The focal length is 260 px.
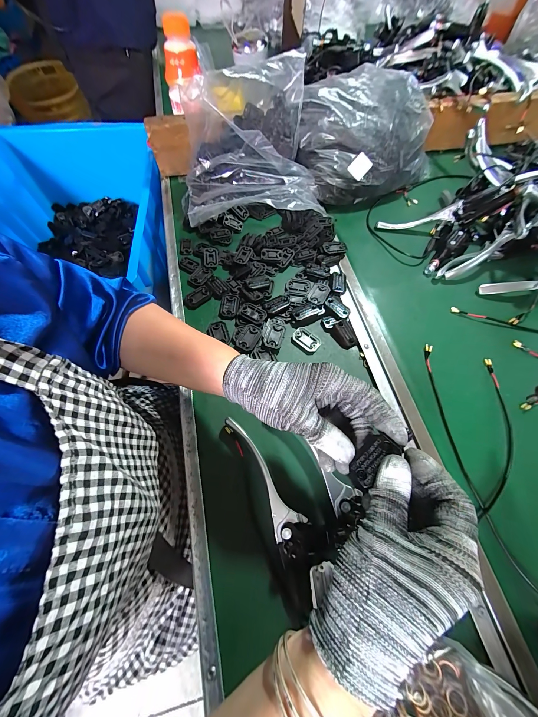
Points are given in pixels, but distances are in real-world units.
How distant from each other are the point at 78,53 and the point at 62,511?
1.144 metres

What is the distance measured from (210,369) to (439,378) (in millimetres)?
327

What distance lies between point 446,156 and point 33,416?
34.45 inches

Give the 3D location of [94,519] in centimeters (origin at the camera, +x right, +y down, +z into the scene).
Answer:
(-11.1, 10.2, 16.6)

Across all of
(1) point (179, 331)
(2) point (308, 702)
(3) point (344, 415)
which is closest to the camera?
(2) point (308, 702)

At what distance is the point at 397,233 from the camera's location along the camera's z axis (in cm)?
50.0

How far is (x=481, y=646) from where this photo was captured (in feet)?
0.822

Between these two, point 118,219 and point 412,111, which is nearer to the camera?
point 412,111

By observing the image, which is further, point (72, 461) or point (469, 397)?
point (469, 397)

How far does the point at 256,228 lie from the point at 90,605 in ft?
1.704

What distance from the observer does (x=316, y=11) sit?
0.770m

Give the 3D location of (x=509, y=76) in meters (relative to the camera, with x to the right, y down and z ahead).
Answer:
(0.525, -0.617, 0.571)

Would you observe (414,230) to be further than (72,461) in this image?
Yes

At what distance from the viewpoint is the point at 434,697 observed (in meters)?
0.223

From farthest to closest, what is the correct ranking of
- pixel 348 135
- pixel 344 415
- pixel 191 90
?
1. pixel 348 135
2. pixel 191 90
3. pixel 344 415

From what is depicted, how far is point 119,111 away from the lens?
0.790 meters

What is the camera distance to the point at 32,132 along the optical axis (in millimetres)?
646

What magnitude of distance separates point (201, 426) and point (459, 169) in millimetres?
771

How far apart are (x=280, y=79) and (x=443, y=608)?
25.86 inches

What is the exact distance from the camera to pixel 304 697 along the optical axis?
13.5cm

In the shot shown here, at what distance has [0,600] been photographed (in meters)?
0.133

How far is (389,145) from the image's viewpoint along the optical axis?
0.470 metres

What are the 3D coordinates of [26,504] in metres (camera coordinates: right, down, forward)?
(-0.143, 0.086, 0.154)
